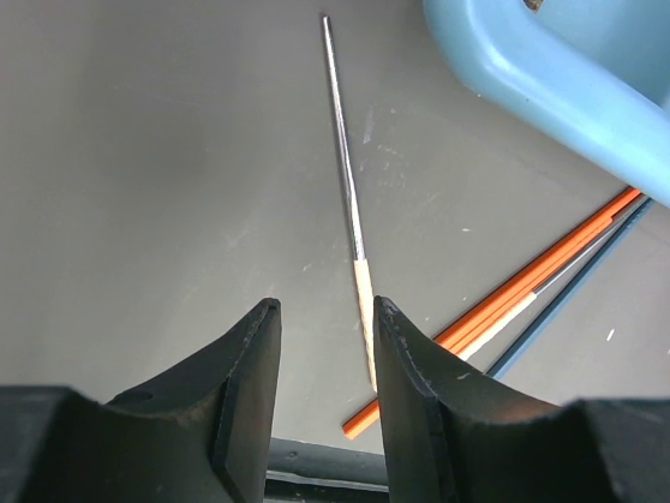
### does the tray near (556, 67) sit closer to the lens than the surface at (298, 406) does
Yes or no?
Yes

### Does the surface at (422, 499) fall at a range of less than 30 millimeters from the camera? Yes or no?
No

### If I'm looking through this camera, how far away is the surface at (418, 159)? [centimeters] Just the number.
21.4

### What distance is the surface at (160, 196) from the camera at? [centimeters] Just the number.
18.7

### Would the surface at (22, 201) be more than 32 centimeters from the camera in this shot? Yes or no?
No

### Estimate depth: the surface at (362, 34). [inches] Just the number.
7.3

